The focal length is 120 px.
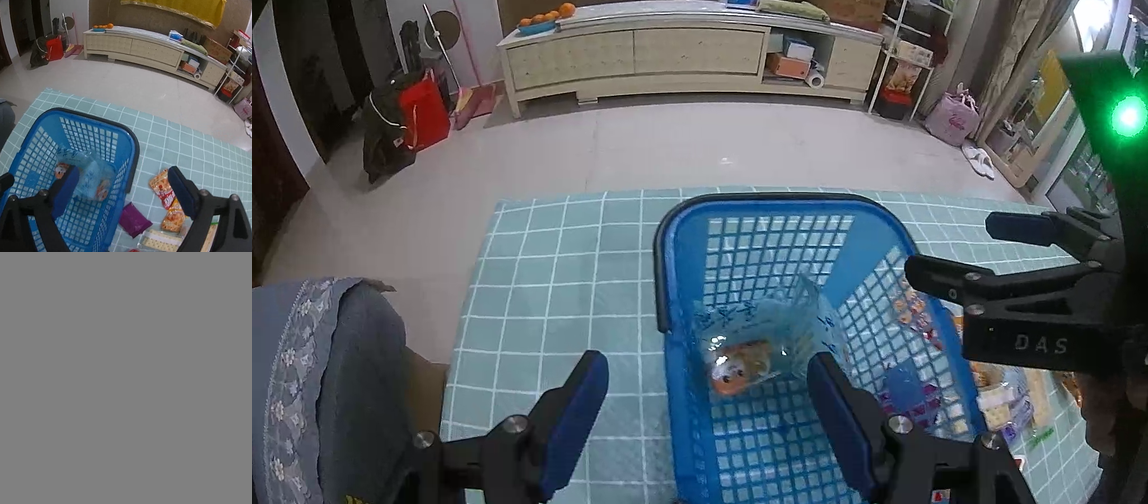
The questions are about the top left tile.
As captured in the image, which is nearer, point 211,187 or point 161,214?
point 161,214

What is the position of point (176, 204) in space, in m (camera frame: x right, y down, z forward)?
(0.111, 0.167, 0.214)

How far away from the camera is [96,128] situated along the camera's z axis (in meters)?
0.195

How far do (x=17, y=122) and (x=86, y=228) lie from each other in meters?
0.359

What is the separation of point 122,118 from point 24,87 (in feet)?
4.617

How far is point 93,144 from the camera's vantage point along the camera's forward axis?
217 mm

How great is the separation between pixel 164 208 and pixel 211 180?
15.5 centimetres

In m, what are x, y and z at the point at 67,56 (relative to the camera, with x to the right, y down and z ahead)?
(-0.801, -0.965, 1.384)

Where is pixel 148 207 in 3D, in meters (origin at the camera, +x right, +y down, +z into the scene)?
(0.047, 0.167, 0.212)

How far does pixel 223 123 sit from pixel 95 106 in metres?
1.302

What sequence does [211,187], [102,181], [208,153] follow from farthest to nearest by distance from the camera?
[208,153]
[211,187]
[102,181]

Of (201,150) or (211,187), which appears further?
(201,150)

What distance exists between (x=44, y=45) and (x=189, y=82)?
1870 mm

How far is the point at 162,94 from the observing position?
1089 mm

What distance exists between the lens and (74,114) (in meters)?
0.175

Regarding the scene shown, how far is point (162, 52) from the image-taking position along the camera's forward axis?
1107mm

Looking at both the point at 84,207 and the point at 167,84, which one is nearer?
the point at 84,207

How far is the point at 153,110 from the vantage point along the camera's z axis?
0.968m

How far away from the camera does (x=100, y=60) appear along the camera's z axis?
1318 mm

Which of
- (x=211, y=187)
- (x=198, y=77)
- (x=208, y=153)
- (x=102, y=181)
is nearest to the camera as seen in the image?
(x=102, y=181)

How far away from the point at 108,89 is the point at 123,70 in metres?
0.356

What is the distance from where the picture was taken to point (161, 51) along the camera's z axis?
3.631 feet

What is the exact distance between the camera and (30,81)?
1074 mm
